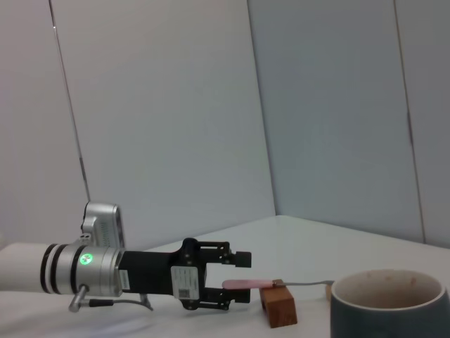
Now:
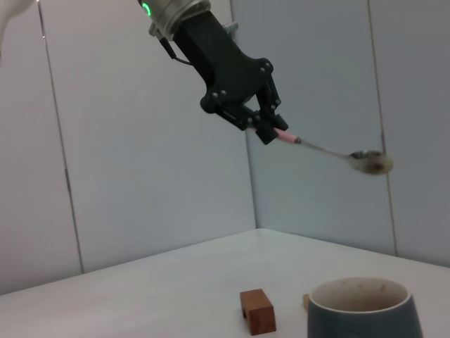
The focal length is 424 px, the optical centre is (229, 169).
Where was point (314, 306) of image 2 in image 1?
[337, 302]
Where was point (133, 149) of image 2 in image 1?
[148, 136]
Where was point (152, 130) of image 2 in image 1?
[167, 116]
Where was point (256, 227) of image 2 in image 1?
[276, 213]
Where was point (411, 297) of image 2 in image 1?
[445, 292]
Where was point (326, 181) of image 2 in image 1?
[349, 165]
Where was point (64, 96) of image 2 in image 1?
[77, 83]
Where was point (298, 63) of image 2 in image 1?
[318, 42]
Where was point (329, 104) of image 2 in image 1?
[351, 84]
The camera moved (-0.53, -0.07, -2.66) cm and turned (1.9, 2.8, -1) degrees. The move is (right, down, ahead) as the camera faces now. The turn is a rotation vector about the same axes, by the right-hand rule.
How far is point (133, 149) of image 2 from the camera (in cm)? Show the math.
Match in image 1: (148, 136)
Lens distortion: small
Corrected for the turn = (148, 136) rotated by (-1.9, -2.8, 1) degrees = (127, 148)
Shift in x = 127 − 133 = -6 px, too small to triangulate
Depth by eye ≈ 87.9 cm
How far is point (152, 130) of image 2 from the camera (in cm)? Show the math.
Match in image 1: (167, 116)
Lens distortion: small
Corrected for the turn = (167, 116) rotated by (-1.9, -2.8, 1) degrees = (147, 129)
Shift in x = 147 − 152 = -5 px, too small to triangulate
Depth by eye ≈ 89.8 cm
